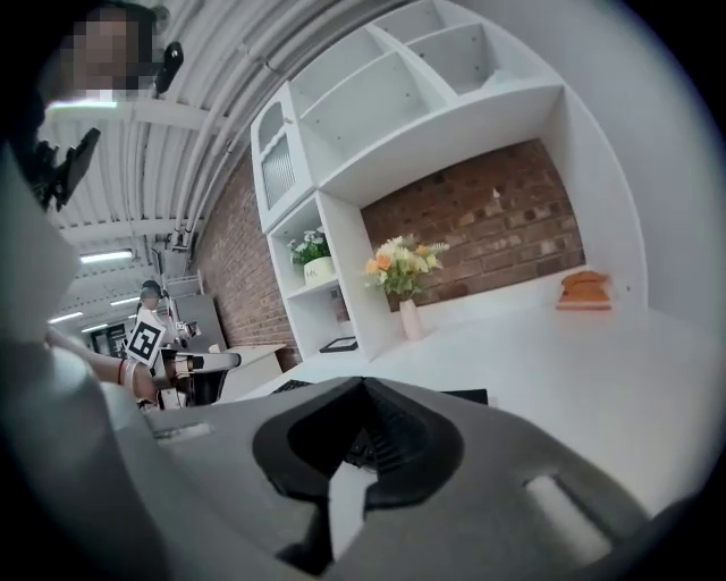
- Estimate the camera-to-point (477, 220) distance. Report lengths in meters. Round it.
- around 0.52 meters
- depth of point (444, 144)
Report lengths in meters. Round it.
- around 0.35 meters
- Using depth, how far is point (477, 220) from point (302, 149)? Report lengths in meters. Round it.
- around 0.62 meters
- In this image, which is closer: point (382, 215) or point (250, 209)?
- point (382, 215)
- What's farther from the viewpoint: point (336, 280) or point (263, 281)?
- point (263, 281)
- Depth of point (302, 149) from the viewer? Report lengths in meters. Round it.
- around 0.42 meters
